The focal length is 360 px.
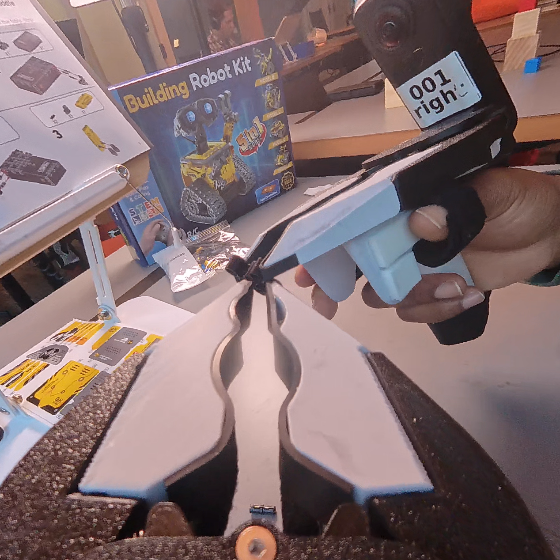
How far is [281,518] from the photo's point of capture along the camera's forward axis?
7.84 inches

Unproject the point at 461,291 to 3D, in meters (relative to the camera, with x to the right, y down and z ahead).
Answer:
(0.097, 0.009, 0.199)

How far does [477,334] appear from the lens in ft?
0.74

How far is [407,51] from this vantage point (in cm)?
21.6

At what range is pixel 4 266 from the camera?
24.3cm

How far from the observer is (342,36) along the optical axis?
4.12 meters

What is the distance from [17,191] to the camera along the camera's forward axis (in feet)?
0.83

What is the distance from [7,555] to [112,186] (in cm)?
30.5

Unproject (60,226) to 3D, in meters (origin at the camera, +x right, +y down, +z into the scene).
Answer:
(-0.172, -0.038, 0.275)

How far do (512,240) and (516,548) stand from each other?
18.8cm

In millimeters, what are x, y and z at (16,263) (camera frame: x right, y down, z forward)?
(-190, -9, 249)

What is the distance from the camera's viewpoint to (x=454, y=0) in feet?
0.65

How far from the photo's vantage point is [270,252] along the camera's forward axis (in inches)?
5.90

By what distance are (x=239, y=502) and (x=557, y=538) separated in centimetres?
17.1

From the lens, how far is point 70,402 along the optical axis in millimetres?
308
